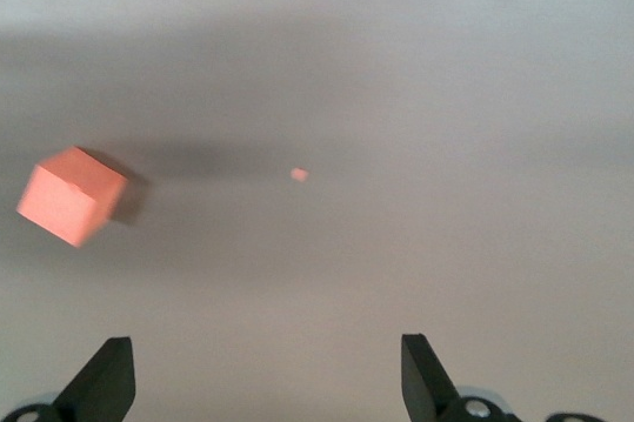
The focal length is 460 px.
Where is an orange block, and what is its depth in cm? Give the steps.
Location: (72, 194)
Edges: (34, 171), (108, 217)
Span in pixels = √((108 - 34)² + (217 - 171)²) = 87 px
Physical span ≈ 8.3 cm
Distance = focal length × physical span / span in pixels = 460 × 8.3 / 87 = 43.9 cm
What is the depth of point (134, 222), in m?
0.490
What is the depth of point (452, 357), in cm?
49.7
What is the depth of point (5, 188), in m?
0.496
